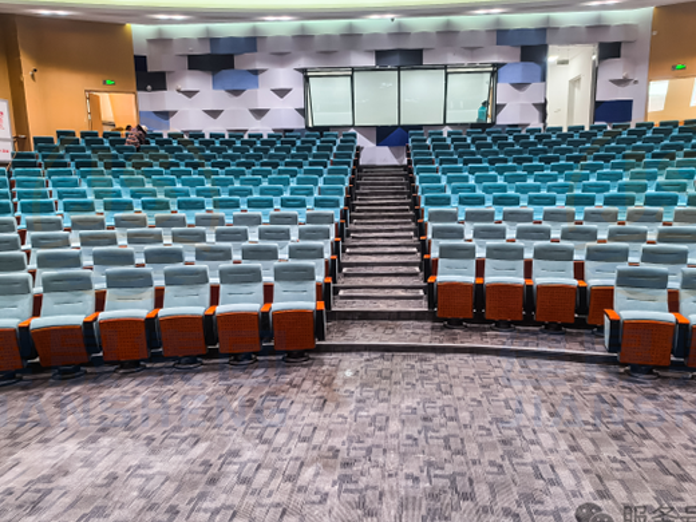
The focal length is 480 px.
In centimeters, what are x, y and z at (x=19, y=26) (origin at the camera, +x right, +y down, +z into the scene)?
(-550, -394, 828)

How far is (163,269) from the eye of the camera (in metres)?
3.70

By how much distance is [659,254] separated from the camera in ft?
11.3

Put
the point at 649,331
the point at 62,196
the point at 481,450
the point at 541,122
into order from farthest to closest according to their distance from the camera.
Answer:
the point at 541,122 > the point at 62,196 > the point at 649,331 > the point at 481,450

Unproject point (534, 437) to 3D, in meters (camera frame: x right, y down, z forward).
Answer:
(0.92, 0.86, 2.34)

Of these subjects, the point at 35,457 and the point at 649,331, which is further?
the point at 649,331

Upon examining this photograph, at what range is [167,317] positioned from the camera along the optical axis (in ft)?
10.9

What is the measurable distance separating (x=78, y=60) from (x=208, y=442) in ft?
29.5

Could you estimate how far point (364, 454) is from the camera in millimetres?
2249

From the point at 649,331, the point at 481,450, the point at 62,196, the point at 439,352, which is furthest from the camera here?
the point at 62,196

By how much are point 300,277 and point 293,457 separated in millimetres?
1583

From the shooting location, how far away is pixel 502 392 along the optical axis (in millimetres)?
2806

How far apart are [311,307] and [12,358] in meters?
1.95

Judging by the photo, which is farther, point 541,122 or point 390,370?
point 541,122

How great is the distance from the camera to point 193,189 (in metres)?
5.93

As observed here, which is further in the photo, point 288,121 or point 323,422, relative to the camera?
point 288,121

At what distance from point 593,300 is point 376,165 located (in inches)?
230

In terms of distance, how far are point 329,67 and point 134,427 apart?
26.5ft

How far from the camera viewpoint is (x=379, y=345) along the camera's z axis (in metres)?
3.51

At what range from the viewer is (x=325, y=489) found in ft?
6.64

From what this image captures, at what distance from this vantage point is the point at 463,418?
2.53 metres

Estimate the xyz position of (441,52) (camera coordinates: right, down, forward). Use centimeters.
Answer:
(174, -387, 895)

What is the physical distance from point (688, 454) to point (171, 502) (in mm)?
2285
